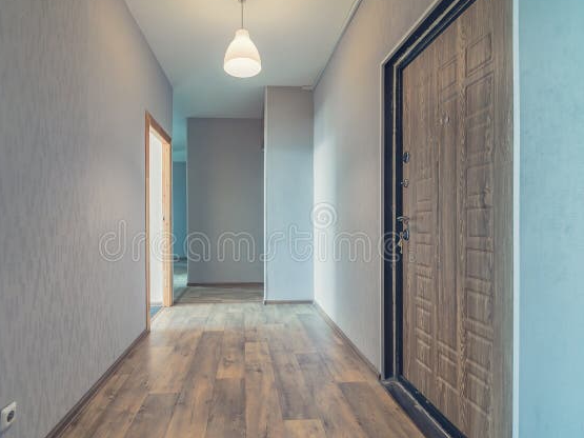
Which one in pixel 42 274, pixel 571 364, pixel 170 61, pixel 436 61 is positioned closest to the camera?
pixel 571 364

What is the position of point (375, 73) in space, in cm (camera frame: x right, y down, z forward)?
(56, -101, 258)

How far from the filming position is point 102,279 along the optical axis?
7.27 feet

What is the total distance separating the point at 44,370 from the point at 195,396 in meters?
0.85

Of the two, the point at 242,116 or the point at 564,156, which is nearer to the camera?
the point at 564,156

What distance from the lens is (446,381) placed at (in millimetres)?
1758

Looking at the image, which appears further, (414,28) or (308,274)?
(308,274)

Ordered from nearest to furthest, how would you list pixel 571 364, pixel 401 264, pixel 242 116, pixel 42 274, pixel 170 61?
pixel 571 364
pixel 42 274
pixel 401 264
pixel 170 61
pixel 242 116

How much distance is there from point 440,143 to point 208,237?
497 centimetres

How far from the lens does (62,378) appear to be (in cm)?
165

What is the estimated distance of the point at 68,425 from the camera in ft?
5.44

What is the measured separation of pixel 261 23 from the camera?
125 inches

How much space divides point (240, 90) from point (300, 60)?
3.91ft

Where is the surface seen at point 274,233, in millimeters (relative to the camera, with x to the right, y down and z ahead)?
(-258, 192, 4630)

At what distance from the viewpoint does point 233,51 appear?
2625 millimetres

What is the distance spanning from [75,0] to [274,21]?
66.9 inches

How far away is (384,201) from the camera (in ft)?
7.85

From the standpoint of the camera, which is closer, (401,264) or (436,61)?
(436,61)

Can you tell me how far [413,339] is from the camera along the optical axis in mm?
2134

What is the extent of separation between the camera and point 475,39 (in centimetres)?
160

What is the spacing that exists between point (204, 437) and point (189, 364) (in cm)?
96

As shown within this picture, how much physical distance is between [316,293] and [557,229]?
3642 millimetres

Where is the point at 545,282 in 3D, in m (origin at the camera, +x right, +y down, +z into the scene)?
(0.73, 0.19, 1.11)
